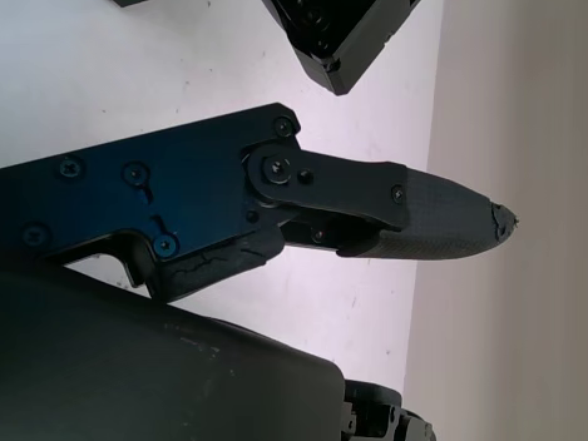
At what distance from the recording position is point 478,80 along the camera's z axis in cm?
66.2

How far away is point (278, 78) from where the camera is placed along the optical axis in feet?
1.059

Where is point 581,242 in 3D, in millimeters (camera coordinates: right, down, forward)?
(341, 26, 570)

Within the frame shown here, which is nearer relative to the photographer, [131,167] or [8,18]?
[131,167]

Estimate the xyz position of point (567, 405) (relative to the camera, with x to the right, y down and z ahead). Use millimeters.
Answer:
(321, 217, 555)

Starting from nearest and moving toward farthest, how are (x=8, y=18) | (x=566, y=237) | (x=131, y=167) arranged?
(x=131, y=167), (x=8, y=18), (x=566, y=237)

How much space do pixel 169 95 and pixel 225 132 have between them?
16.4 cm

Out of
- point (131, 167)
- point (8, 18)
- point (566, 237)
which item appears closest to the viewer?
point (131, 167)

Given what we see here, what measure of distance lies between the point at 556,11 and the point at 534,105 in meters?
0.122

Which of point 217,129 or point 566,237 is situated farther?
point 566,237

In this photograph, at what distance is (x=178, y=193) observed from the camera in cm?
7.9

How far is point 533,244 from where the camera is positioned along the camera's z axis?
59.8 centimetres

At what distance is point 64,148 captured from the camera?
7.42 inches

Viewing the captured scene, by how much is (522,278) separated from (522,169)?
139 millimetres

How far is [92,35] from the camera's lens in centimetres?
19.7

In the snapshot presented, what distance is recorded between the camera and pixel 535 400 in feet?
1.880

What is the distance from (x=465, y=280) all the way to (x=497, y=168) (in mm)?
151

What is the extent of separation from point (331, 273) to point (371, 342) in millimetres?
144

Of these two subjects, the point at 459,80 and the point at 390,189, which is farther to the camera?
the point at 459,80

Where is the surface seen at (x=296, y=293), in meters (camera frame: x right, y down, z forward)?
(0.002, 0.057, 0.378)

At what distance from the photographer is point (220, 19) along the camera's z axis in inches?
10.49

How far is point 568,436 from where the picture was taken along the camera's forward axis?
0.550 m

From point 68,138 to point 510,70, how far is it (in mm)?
606
